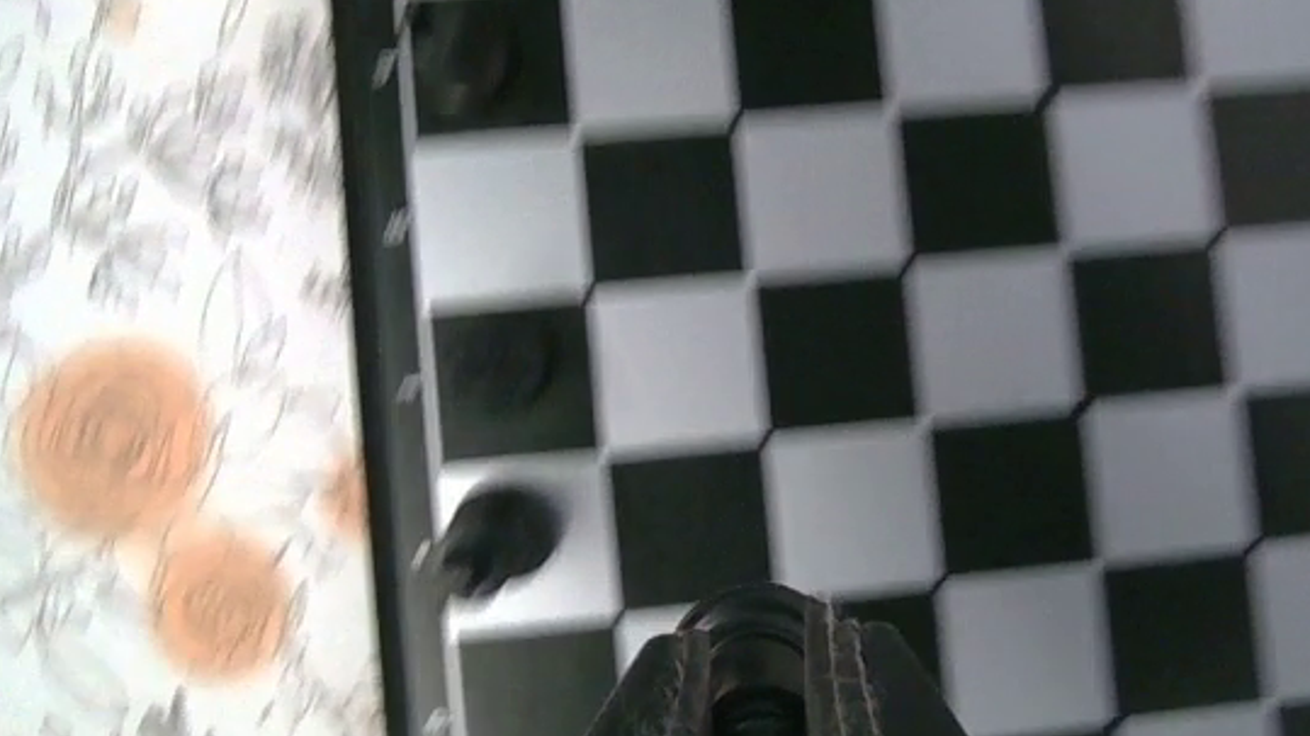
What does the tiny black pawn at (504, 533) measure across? approximately 0.023 m
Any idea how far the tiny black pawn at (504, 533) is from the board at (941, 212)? approximately 0.106 m
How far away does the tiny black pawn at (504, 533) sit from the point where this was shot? approximately 0.196 m
